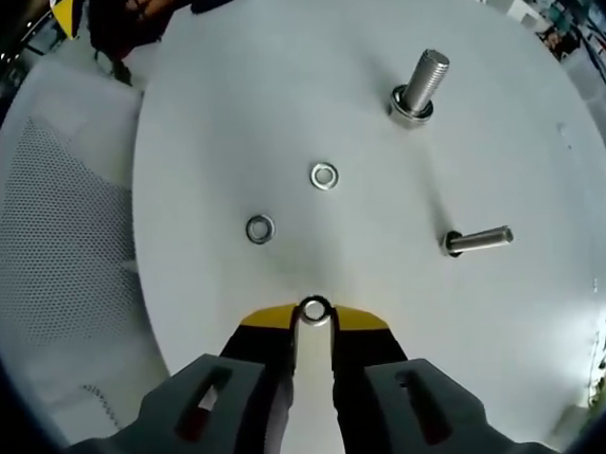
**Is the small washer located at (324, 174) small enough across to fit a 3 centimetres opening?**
yes

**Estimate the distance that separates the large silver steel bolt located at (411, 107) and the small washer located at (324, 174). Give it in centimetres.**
approximately 8.1 centimetres

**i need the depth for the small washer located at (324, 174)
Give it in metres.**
approximately 0.146 metres

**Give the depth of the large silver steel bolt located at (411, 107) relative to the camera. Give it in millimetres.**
approximately 136 millimetres

